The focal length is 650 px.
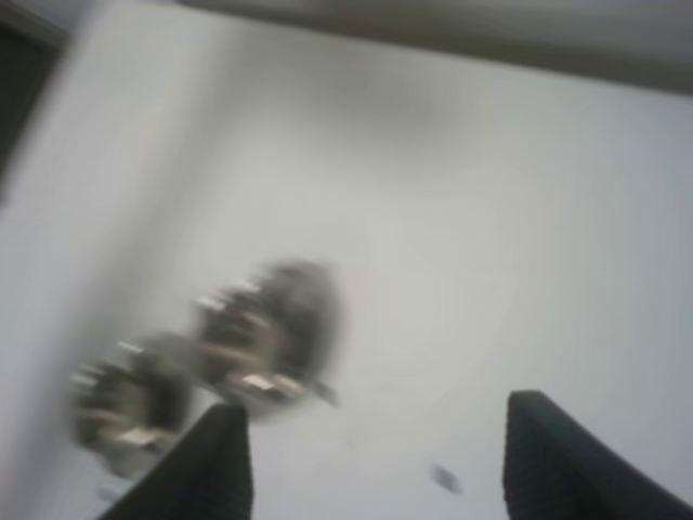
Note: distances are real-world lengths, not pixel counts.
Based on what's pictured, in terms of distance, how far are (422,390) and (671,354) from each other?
0.113 m

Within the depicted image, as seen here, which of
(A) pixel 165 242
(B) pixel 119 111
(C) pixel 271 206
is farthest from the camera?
(B) pixel 119 111

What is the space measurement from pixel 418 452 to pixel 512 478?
0.206 m

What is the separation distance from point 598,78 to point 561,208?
0.069m

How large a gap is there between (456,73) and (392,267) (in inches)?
4.53

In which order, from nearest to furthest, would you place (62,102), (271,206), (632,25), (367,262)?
(632,25)
(367,262)
(271,206)
(62,102)

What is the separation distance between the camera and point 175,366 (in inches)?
17.24

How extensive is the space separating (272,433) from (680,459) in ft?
0.699

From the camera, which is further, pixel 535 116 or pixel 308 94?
pixel 308 94

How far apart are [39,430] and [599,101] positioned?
47.9cm

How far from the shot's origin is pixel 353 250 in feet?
1.237

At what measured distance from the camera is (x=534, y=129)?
1.065ft

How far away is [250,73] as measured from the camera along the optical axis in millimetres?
495

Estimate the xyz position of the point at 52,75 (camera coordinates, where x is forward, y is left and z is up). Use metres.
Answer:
(0.750, 0.332, 0.215)

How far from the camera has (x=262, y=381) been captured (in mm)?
362

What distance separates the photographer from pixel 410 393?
1.070 ft

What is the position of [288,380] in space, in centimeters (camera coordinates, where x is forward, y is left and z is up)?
(36.7, 3.1, -6.5)

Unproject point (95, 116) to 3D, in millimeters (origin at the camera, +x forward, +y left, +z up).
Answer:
(640, 242, 144)

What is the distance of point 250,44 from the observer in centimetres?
50.6

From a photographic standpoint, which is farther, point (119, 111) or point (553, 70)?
point (119, 111)

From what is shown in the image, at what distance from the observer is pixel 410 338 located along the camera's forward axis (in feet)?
1.099

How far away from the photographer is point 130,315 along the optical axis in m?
0.502

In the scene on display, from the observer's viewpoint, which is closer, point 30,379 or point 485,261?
point 485,261
